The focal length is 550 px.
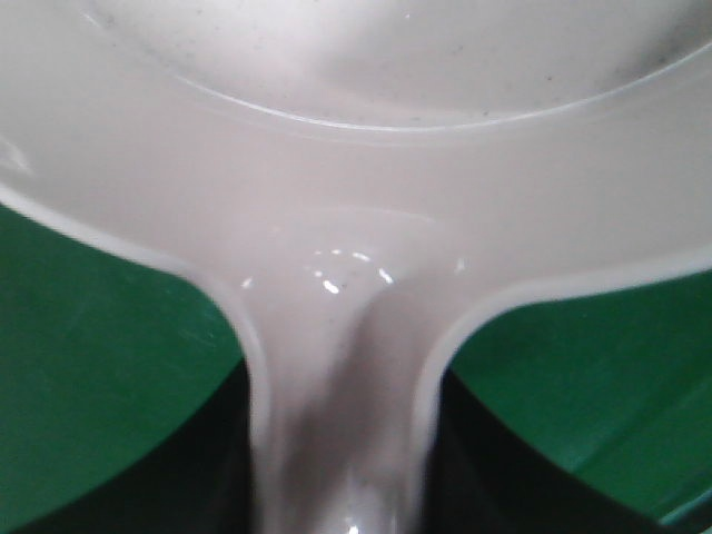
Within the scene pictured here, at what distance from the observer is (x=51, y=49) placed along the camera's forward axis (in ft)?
0.40

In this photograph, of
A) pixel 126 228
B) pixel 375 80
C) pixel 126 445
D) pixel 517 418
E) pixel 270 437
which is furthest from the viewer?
pixel 126 445

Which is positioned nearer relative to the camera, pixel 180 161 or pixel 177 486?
pixel 177 486

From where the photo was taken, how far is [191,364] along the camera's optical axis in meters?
0.21

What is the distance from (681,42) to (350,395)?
9.7 centimetres

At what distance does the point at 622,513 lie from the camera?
0.06 metres

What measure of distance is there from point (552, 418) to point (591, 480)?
0.03 meters

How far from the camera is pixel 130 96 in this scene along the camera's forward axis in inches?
4.84

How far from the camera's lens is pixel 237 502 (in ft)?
0.23

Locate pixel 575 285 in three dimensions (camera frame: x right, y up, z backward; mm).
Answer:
(57, -10, -134)

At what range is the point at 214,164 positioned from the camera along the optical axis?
11.8 cm

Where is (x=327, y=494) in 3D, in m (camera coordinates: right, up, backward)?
(-0.002, -0.042, -0.093)

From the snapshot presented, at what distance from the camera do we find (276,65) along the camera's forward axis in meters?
0.14

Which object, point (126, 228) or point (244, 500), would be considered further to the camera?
point (126, 228)

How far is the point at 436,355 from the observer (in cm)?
9.3

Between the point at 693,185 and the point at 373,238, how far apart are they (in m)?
0.06

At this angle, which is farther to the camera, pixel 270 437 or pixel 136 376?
pixel 136 376

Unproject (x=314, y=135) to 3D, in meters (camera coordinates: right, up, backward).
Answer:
(-0.006, 0.027, -0.135)

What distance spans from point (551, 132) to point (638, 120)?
17mm

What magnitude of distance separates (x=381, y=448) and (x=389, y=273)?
32mm

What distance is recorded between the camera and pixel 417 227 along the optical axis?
0.11 metres

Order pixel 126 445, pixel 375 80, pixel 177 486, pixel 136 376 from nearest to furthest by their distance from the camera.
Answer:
pixel 177 486, pixel 375 80, pixel 136 376, pixel 126 445
